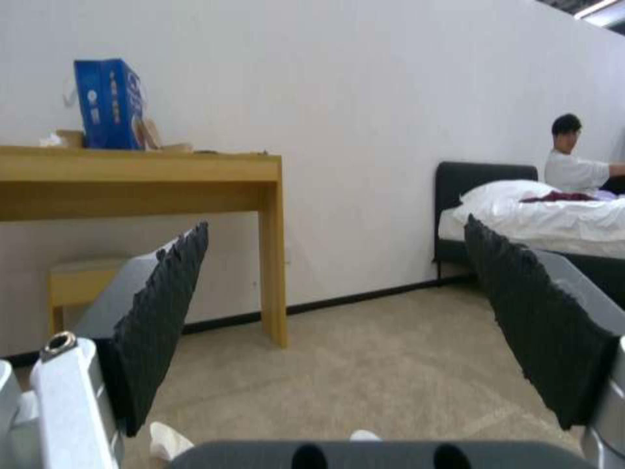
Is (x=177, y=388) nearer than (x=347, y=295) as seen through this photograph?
Yes

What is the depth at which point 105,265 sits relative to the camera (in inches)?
62.70

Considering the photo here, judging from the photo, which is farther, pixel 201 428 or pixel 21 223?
pixel 21 223

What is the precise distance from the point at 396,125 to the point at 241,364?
1.836 m

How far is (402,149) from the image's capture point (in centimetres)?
259.9

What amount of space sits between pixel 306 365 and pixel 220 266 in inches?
32.92

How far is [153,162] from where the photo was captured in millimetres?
1511

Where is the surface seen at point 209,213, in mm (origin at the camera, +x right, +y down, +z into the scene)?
(-657, -105, 2004)

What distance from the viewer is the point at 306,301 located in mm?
2285

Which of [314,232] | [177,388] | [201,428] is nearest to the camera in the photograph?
[201,428]

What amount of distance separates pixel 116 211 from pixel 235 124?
2.588 ft

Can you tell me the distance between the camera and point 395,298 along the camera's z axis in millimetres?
2558

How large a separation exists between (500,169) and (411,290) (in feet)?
4.194

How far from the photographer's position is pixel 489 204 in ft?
7.825

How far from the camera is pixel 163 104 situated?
73.75 inches

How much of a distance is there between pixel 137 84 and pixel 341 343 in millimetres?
1474

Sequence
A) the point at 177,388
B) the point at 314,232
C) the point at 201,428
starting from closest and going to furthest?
the point at 201,428, the point at 177,388, the point at 314,232

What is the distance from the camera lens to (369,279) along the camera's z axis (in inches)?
98.54

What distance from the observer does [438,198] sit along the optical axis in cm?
277.2

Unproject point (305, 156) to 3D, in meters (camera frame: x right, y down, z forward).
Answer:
(-0.063, -0.426, 2.255)

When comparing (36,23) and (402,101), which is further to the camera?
(402,101)

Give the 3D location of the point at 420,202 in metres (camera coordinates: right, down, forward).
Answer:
(0.903, -0.215, 2.699)

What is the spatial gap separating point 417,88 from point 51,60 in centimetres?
245.7
